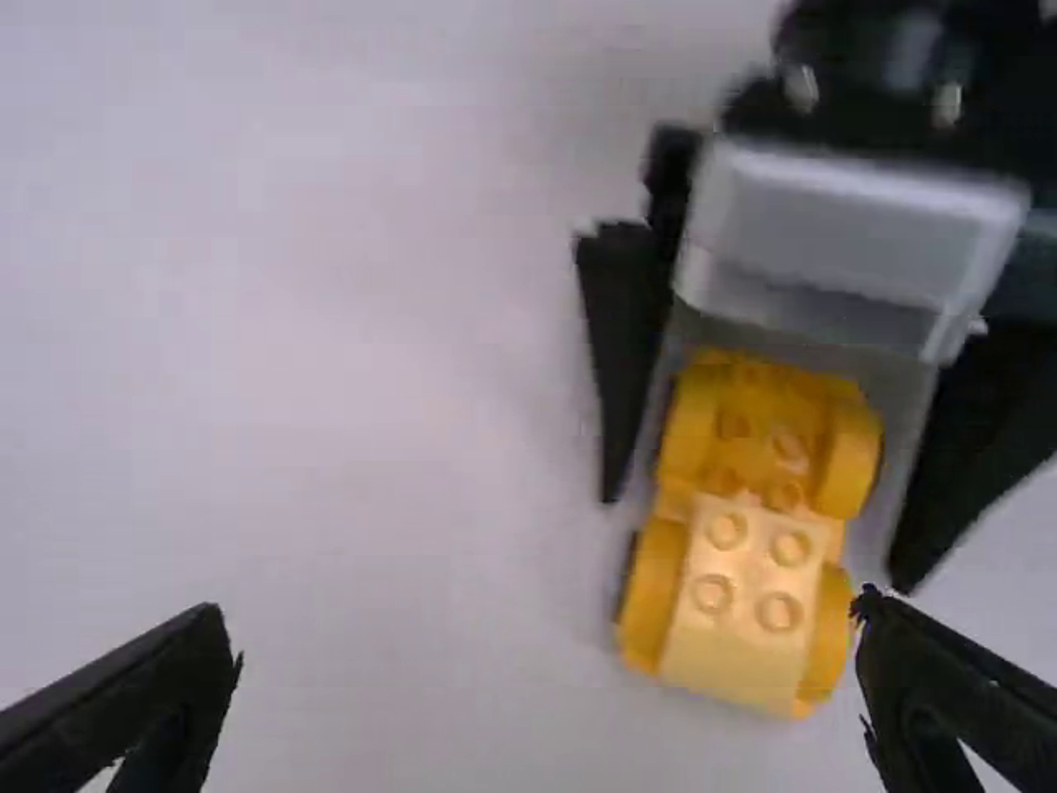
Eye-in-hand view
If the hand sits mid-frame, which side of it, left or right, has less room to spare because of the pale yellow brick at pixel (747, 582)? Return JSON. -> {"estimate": "right"}
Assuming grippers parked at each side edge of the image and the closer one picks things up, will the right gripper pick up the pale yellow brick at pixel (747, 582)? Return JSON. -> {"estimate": "yes"}
